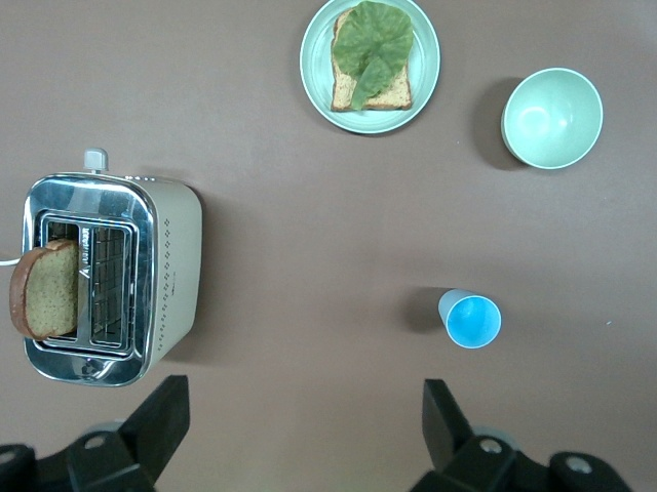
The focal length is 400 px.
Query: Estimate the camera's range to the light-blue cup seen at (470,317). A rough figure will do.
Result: about 61 centimetres
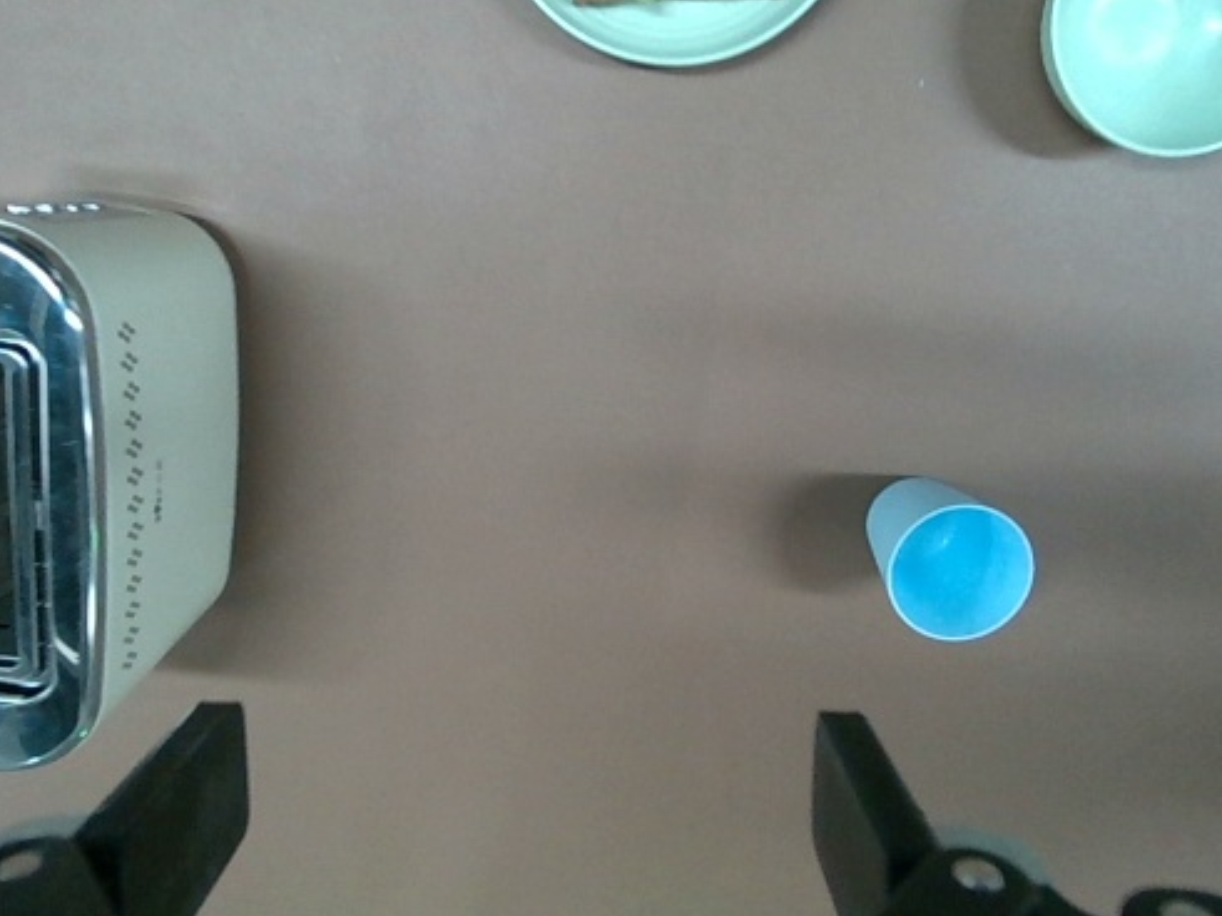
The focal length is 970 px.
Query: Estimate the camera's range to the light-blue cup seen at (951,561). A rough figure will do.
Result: about 56 centimetres
